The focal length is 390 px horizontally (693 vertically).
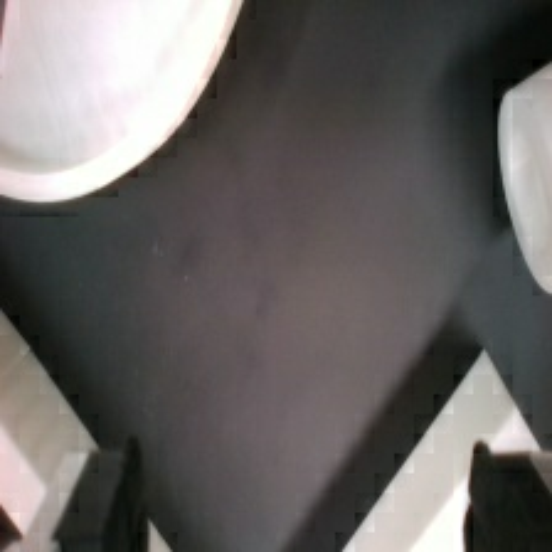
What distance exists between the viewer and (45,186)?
16.4 centimetres

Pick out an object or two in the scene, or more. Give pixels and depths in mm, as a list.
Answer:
- post (528, 173): 137 mm

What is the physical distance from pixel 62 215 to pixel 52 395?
48mm

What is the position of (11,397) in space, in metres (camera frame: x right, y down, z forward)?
(-0.119, 0.031, 0.172)

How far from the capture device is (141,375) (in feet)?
0.602

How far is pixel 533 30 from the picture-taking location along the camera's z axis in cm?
14.7

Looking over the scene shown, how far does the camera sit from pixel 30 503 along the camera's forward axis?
16.9 centimetres

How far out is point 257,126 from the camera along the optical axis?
16.0 centimetres

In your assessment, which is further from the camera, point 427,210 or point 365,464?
point 365,464

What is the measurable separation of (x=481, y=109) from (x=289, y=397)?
0.342 feet

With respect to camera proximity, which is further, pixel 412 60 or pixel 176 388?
pixel 176 388

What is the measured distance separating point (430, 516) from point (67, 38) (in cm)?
18.3

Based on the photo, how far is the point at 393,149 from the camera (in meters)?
0.157

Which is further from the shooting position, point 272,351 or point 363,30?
point 272,351

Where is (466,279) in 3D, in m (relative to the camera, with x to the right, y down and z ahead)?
(0.078, 0.002, 0.162)

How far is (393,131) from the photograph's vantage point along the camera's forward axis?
15.6 centimetres

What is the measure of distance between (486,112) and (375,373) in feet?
0.244

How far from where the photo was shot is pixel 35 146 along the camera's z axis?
166mm
